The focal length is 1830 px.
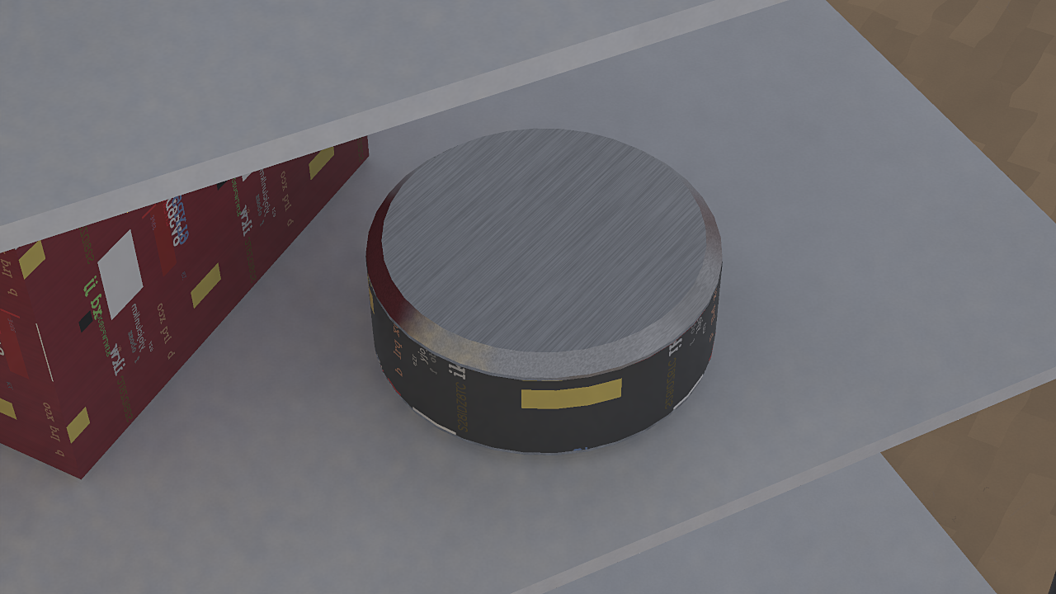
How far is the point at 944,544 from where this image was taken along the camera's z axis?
1.947 ft

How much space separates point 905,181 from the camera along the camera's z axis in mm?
498

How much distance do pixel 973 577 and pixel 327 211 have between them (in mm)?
245

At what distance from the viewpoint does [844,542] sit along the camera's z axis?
594 mm

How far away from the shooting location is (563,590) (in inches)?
22.89

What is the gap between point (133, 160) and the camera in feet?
0.93

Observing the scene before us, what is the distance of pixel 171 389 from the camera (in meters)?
0.45

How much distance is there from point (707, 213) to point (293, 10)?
0.16 metres

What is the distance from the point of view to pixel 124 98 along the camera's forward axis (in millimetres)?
294

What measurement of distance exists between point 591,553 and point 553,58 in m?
0.15

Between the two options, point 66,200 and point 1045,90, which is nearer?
point 66,200

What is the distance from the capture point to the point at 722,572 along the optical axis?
58.6 cm

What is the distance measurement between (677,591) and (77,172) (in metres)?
0.34

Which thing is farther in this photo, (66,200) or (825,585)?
(825,585)

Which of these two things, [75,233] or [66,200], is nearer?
[66,200]

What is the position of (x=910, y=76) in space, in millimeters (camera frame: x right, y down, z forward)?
(161, -93, 771)

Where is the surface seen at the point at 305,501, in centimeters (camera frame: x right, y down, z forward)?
(-5.1, 4.7, 42.2)

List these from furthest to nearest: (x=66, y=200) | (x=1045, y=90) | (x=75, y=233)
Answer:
(x=1045, y=90)
(x=75, y=233)
(x=66, y=200)

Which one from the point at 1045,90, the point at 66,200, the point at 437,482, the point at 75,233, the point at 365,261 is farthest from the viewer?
the point at 1045,90

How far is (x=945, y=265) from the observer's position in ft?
1.56

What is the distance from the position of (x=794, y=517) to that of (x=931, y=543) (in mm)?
45

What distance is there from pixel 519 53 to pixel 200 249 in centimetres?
16.1

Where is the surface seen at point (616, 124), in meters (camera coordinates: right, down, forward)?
(0.025, -0.049, 0.515)
